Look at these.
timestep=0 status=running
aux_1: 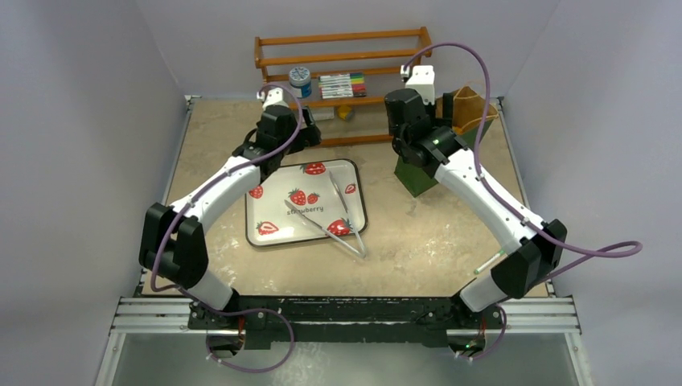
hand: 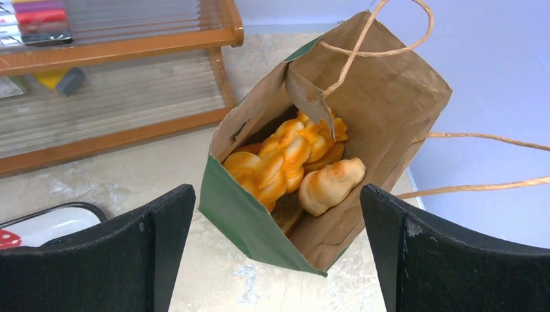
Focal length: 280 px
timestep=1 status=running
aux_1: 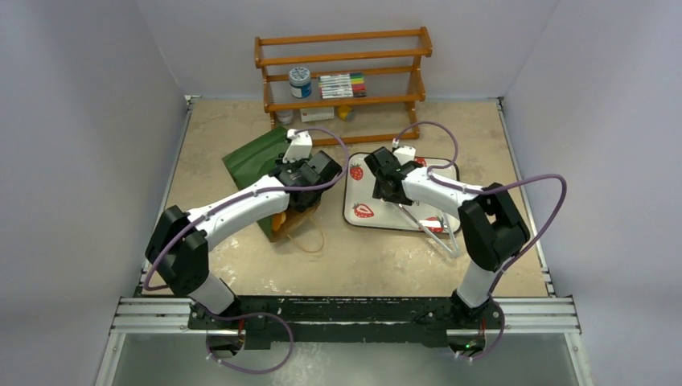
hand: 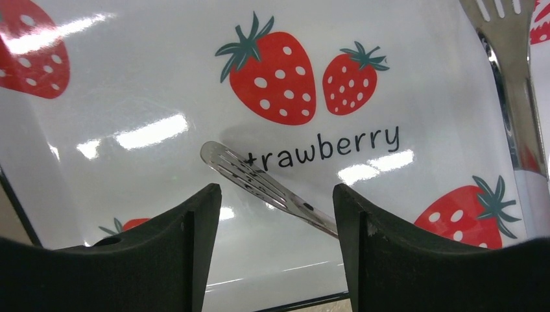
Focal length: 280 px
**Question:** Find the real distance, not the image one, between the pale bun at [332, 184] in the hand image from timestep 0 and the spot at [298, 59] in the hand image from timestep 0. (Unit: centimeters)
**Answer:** Around 12.5 centimeters, point to point.

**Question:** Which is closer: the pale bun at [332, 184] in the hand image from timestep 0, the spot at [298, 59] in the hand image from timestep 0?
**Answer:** The spot at [298, 59] in the hand image from timestep 0 sits closer.

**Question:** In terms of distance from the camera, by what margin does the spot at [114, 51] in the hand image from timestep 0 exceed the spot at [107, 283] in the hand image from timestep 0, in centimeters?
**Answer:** Something like 22.3 centimeters.

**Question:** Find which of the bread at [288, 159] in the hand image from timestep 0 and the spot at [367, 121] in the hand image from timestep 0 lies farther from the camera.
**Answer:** The more distant is the spot at [367, 121] in the hand image from timestep 0.

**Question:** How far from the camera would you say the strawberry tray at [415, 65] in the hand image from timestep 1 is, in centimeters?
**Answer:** It's about 16.5 centimeters away.

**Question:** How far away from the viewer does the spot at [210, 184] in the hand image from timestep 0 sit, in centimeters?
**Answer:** 22.9 centimeters from the camera.

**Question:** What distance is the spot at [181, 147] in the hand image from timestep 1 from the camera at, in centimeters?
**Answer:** Approximately 16.9 centimeters.

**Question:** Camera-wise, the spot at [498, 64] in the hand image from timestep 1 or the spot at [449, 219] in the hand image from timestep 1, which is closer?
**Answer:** The spot at [498, 64] in the hand image from timestep 1.

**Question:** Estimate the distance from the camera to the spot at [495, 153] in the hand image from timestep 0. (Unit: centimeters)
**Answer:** Looks like 42.7 centimeters.

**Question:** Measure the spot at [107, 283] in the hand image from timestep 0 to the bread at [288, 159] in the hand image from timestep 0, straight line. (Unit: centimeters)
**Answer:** My estimate is 24.0 centimeters.

